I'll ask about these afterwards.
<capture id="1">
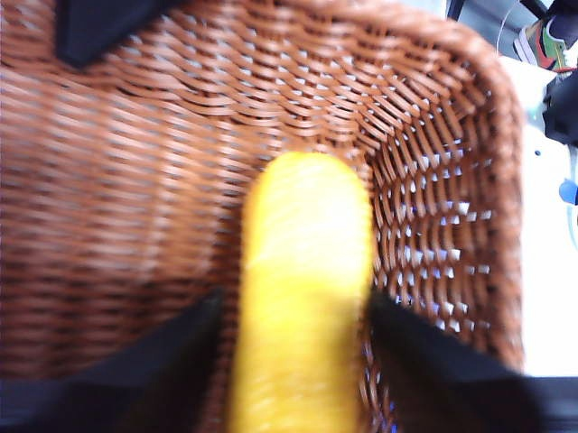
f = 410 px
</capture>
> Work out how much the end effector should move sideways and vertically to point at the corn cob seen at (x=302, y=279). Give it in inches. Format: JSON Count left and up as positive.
{"left_in": -0.1, "up_in": 0.5}
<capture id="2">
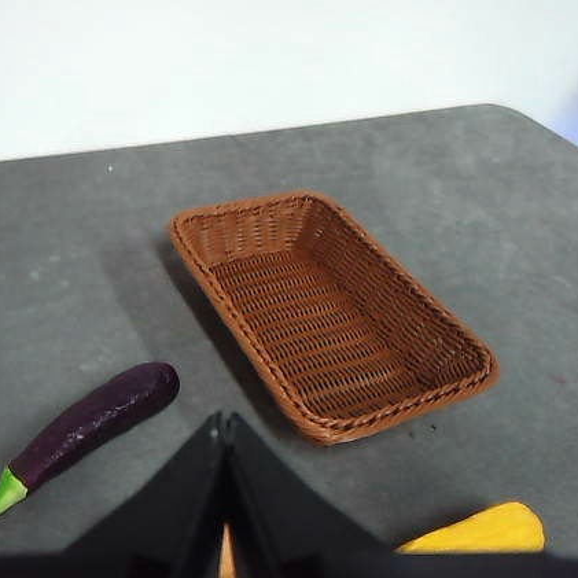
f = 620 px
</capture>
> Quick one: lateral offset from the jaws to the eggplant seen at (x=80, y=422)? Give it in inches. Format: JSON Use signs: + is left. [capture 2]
{"left_in": 4.1}
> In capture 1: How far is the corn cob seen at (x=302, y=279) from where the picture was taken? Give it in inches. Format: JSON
{"answer_in": 4.6}
